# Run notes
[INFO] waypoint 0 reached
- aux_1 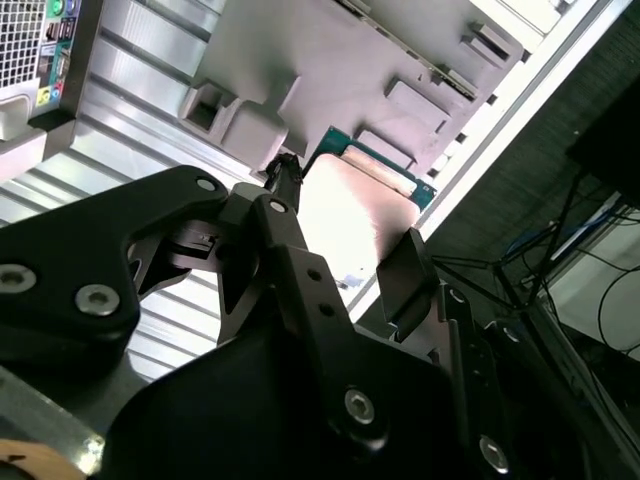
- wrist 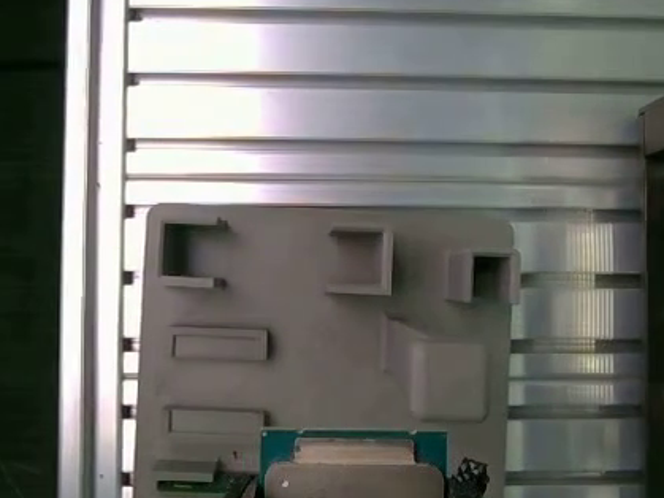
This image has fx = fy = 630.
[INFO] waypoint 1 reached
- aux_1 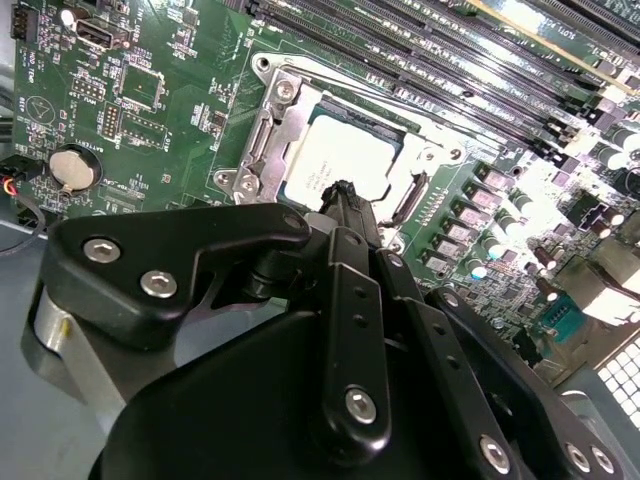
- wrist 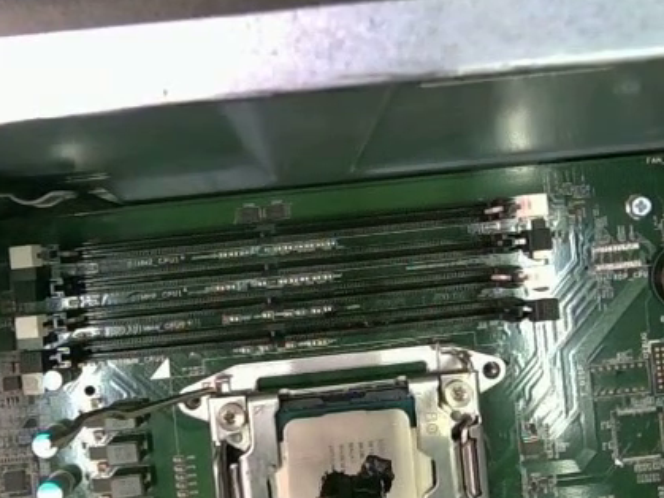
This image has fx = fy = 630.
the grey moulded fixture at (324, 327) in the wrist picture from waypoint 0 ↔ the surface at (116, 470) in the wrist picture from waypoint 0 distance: 15.0 cm
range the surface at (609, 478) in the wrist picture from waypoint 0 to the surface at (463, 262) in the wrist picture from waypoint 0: 17.0 cm
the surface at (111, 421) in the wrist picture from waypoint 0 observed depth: 36.8 cm
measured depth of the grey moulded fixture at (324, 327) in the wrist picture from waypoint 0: 36.9 cm
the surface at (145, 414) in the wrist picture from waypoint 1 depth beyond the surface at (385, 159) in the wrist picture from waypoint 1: 2.7 cm
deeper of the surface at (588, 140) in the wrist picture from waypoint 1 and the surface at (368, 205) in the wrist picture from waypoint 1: the surface at (368, 205) in the wrist picture from waypoint 1
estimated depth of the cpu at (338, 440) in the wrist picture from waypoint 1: 19.0 cm
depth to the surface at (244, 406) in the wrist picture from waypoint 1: 19.3 cm
